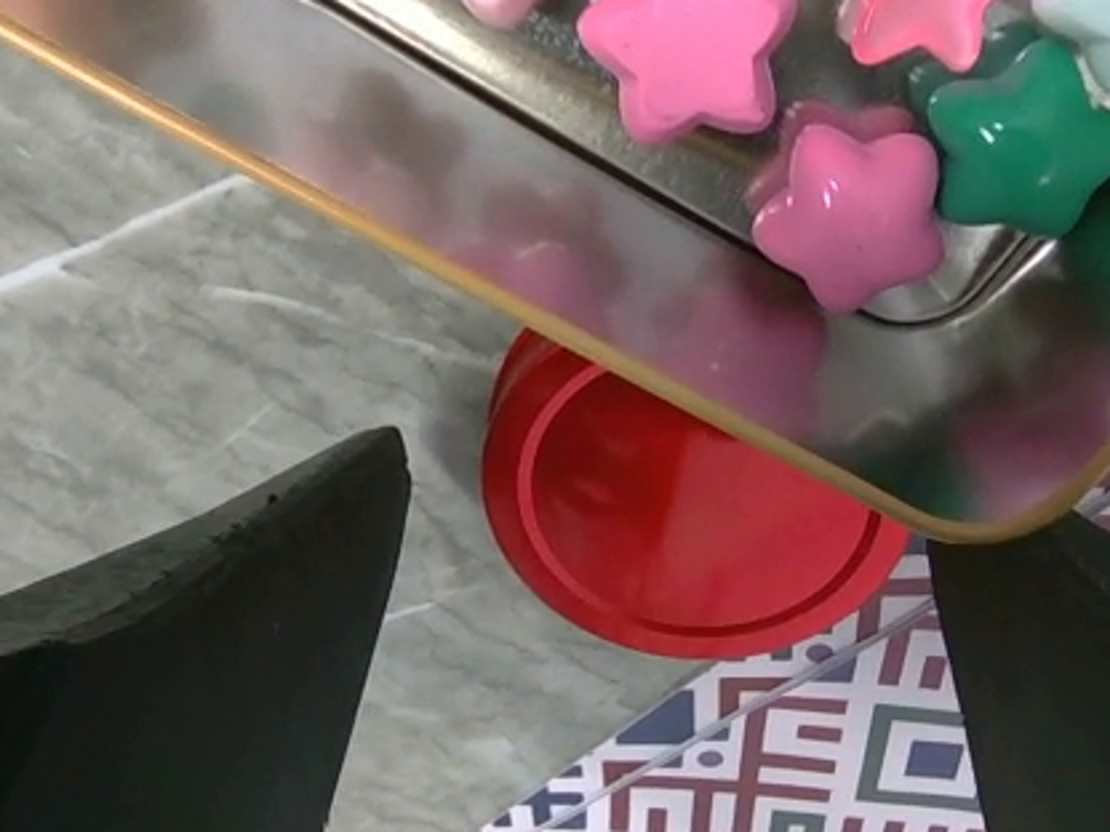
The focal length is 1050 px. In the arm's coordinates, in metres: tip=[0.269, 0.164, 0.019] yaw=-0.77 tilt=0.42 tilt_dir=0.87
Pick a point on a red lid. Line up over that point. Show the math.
Red lid: pixel (665, 534)
Where the gripper would land: (657, 461)
Gap right in the image ≈ 0.001 m
Gap up in the image ≈ -0.011 m
Image right, in the arm's axes = (cos(yaw), sin(yaw)) = (cos(-0.77), sin(-0.77)) = (0.718, -0.696)
Image up, in the arm's axes = (-sin(yaw), cos(yaw)) = (0.696, 0.718)
Move = gap right · image right + gap up · image up = 0.001 · (0.718, -0.696) + (-0.011) · (0.696, 0.718) = (-0.007, -0.009) m
New position = tip + move = (0.269, 0.164) + (-0.007, -0.009) = (0.262, 0.155) m
Distance to move = √((-0.007)² + (-0.009)²) = 0.011 m
Lined up already (within 0.02 m)? 0.011 < 0.02, so yes
